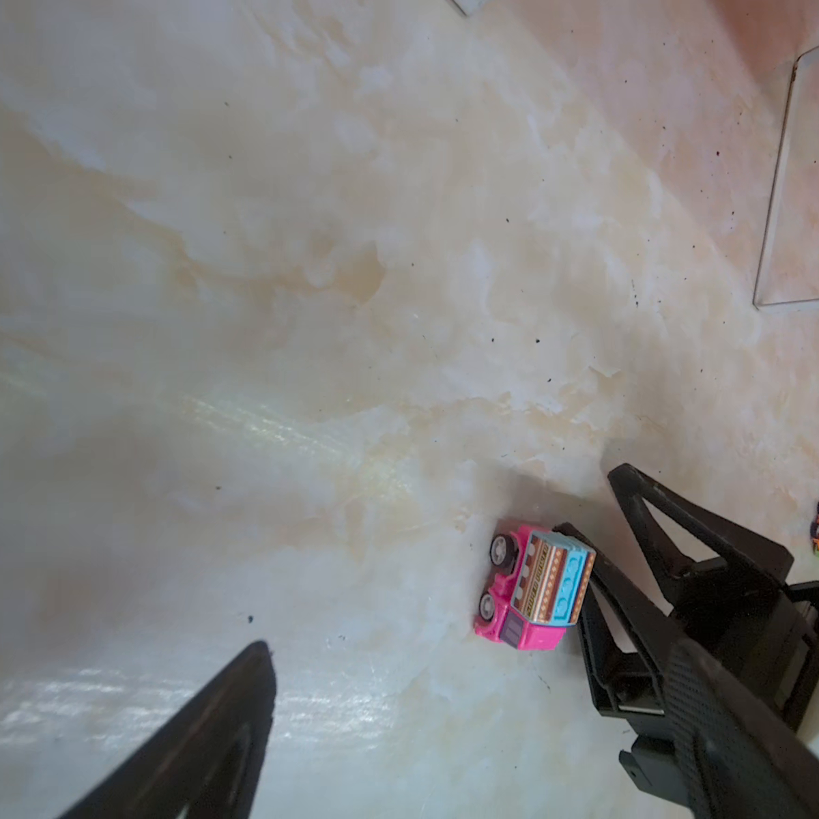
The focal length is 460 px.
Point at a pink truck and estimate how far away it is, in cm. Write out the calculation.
Location: (532, 601)
Edges: (491, 578), (582, 602)
Span in pixels = sqrt((582 - 491)^2 + (602 - 578)^2) = 94 px
Actual span: about 4.0 cm
Distance = focal length * actual span / span in pixels = 460 * 4.0 / 94 = 19.6 cm
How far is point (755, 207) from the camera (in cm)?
33.6
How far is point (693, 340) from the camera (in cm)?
29.0
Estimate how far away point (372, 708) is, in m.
0.17
